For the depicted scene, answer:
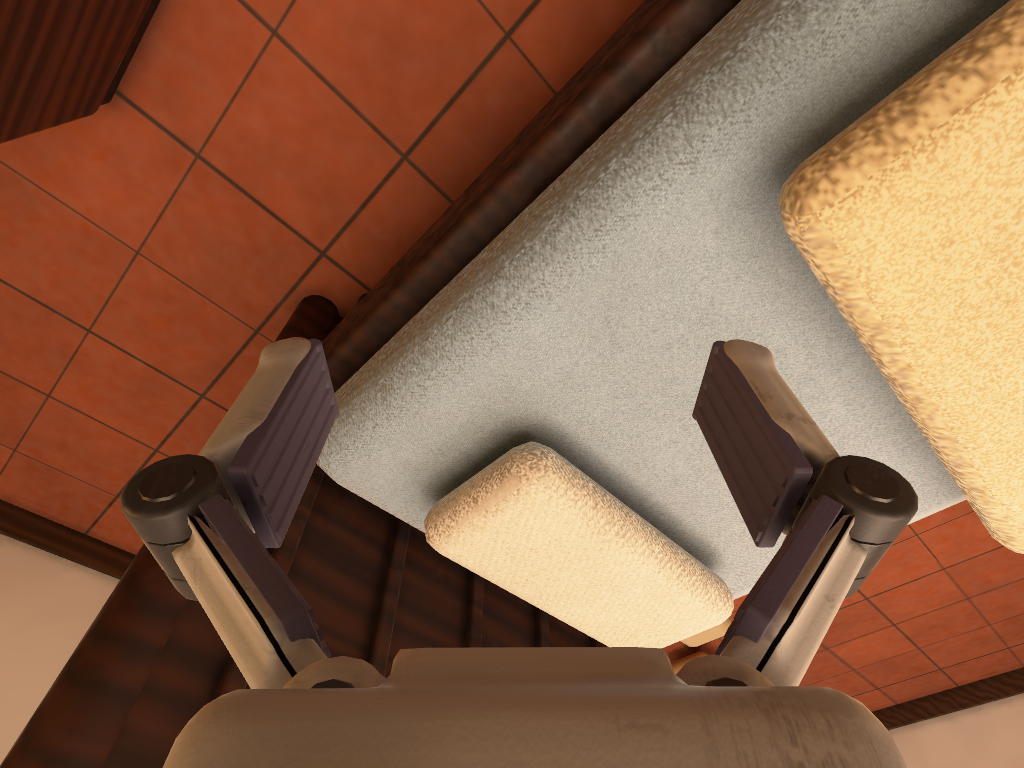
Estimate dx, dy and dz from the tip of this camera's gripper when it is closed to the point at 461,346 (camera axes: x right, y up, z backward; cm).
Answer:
(-7.0, 4.9, -57.1)

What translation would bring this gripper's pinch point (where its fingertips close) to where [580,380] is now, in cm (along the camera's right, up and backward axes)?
(9.5, 0.3, -59.5)

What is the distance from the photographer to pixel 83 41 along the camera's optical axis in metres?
0.781

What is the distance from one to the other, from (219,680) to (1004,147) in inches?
38.70

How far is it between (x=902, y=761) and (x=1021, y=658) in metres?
3.628

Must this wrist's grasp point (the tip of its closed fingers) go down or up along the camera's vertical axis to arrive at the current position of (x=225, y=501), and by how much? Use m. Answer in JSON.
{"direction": "down", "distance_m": 0.022}

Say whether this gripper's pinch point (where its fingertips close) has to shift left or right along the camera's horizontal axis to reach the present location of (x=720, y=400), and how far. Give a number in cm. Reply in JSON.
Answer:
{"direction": "right", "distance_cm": 4.8}

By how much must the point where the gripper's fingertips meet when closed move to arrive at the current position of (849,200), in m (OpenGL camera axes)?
(0.291, 0.157, -0.315)

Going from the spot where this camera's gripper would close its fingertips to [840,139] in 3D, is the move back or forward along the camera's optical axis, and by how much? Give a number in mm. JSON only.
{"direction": "forward", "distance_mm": 327}

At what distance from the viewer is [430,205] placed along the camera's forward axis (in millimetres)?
1138

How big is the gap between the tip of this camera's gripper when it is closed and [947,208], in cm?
51.5

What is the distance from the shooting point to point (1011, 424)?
0.608 meters

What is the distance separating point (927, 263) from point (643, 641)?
76.5 centimetres

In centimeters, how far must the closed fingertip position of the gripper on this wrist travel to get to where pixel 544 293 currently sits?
53.2

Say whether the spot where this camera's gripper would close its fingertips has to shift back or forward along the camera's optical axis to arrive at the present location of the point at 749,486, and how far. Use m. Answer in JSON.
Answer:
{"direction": "back", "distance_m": 0.026}

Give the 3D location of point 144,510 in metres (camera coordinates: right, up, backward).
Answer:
(-0.060, -0.021, -0.085)

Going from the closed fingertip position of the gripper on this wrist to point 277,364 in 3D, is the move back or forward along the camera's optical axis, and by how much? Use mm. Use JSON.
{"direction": "back", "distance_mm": 19}

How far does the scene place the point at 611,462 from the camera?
2.732 feet

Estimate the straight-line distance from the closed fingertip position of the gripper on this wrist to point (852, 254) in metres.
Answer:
0.481

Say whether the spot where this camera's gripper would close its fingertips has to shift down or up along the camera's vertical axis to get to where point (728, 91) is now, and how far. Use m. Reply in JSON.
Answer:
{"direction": "up", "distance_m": 0.299}
